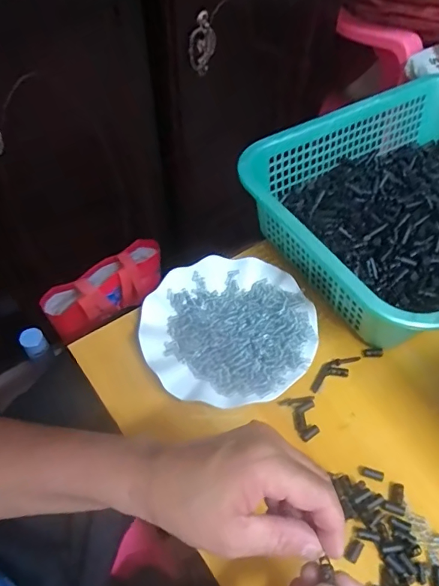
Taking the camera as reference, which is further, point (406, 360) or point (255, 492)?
point (406, 360)

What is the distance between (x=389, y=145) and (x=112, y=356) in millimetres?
479

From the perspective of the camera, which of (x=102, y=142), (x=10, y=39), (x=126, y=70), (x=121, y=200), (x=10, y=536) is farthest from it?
(x=121, y=200)

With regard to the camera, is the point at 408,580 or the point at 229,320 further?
the point at 229,320

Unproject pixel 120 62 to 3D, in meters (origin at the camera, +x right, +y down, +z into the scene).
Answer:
(-0.144, -0.335, 0.726)

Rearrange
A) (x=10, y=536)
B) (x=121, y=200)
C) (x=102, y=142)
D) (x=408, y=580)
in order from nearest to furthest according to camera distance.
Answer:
(x=408, y=580) → (x=10, y=536) → (x=102, y=142) → (x=121, y=200)

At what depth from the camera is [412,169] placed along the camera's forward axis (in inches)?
24.90

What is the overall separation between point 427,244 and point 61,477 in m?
0.437

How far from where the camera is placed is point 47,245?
0.905 meters

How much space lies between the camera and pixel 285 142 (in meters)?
0.564

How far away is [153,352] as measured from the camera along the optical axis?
474mm

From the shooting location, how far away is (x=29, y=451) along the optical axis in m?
0.317

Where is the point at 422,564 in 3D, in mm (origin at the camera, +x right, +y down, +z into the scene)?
(169, 227, 364)

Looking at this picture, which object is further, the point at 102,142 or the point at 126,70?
the point at 102,142

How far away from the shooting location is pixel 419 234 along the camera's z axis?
53.0 cm

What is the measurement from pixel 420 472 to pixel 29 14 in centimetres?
67.4

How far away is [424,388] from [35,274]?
75.4 centimetres

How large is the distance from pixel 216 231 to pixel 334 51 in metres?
0.425

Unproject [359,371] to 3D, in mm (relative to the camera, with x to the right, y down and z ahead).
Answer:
(148, 85, 482)

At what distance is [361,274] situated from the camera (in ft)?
1.630

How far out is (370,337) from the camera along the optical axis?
0.487 metres

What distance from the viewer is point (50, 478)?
29.9 cm

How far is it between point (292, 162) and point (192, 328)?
25.0 cm
